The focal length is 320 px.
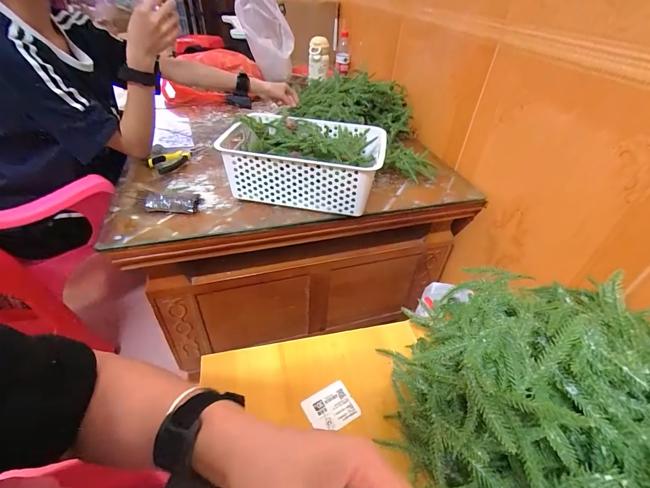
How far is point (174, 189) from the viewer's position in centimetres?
67.6

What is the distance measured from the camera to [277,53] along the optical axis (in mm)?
1213

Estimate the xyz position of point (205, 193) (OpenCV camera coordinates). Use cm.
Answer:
(-25.1, -10.7, 67.5)

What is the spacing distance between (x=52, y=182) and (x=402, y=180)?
843 millimetres

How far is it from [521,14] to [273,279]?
722 mm

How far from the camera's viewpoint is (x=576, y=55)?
52.5cm

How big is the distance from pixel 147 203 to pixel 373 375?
0.510 meters

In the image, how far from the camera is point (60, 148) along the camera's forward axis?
0.722 meters

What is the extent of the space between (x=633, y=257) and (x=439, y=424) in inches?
16.05

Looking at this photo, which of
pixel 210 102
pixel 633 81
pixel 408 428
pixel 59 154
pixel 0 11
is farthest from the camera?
pixel 210 102

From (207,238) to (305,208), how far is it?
0.634 feet

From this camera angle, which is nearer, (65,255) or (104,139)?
(104,139)

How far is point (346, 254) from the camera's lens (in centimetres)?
76.9

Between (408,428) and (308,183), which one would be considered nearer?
(408,428)

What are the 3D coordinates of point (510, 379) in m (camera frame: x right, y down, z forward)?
(0.154, 0.112, 0.267)

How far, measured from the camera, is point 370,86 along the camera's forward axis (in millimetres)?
932

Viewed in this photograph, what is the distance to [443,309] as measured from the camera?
18.24 inches

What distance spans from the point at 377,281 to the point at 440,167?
341mm

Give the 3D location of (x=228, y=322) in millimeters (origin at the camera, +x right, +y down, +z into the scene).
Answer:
(-233, 187, 772)

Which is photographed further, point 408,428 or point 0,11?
point 0,11

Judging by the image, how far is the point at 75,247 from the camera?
85.1 cm

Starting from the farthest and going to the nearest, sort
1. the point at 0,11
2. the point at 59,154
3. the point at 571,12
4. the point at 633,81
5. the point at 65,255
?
1. the point at 65,255
2. the point at 59,154
3. the point at 0,11
4. the point at 571,12
5. the point at 633,81

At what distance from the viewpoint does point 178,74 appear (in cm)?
96.2
